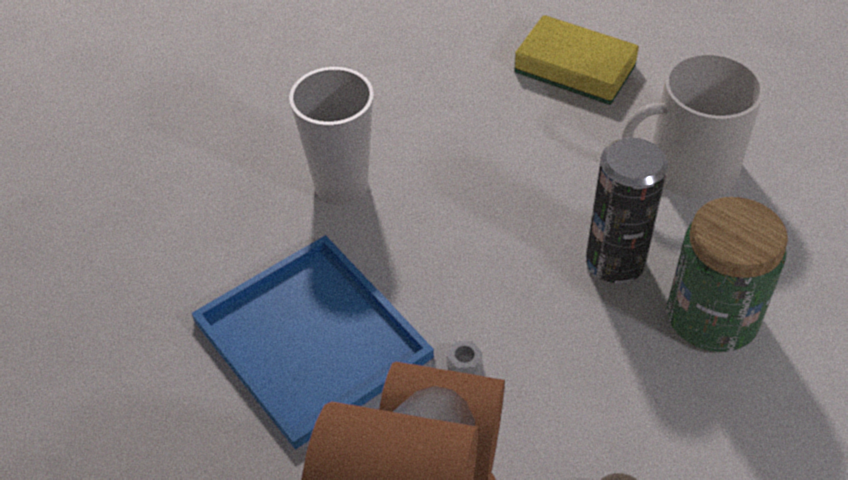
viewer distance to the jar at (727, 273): 821 mm
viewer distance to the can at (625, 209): 867 mm
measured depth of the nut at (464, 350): 898 mm
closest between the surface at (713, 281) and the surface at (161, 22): The surface at (713, 281)
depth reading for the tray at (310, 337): 913 mm
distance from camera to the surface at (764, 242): 825 mm
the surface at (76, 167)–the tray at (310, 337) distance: 315 mm
